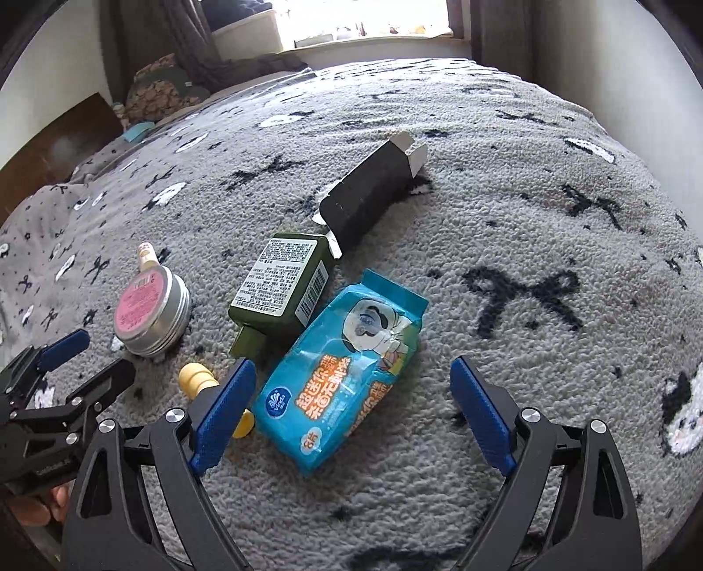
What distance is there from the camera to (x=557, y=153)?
8.55 inches

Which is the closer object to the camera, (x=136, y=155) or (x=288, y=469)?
(x=288, y=469)

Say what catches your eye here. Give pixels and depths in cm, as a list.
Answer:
- white printed label (281, 285): 13.6 cm

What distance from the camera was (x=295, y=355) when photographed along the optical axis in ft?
0.398

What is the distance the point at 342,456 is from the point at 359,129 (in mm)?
344

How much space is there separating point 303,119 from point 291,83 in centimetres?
47.0

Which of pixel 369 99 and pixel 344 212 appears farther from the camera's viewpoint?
pixel 369 99

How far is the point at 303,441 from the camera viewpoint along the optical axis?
0.312 ft

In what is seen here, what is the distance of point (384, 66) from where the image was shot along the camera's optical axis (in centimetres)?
70.5

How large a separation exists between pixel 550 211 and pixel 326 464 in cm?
23.4

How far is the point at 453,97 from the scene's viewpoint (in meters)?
0.351

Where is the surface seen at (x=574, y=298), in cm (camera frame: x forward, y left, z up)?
(12.3, -13.5, -0.6)

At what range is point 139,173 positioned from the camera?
0.465 m

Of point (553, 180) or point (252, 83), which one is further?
point (252, 83)

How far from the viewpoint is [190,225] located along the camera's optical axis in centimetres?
24.0

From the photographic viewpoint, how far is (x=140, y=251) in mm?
204

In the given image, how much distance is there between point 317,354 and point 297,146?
0.276 m

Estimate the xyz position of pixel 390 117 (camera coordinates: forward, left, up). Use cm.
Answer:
(32.0, -5.6, 23.9)
